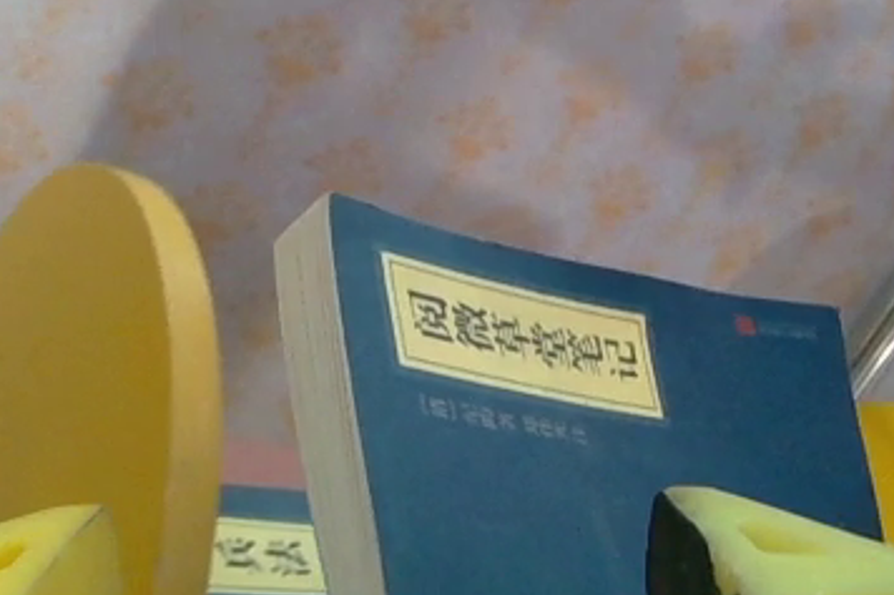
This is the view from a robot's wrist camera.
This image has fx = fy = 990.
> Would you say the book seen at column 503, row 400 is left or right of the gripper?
right
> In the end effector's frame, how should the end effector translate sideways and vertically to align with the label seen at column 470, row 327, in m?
right 0.018; down 0.064
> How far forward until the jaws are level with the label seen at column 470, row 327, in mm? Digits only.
130
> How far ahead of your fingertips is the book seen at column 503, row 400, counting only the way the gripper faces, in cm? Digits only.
11.6
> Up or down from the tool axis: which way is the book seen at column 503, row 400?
down
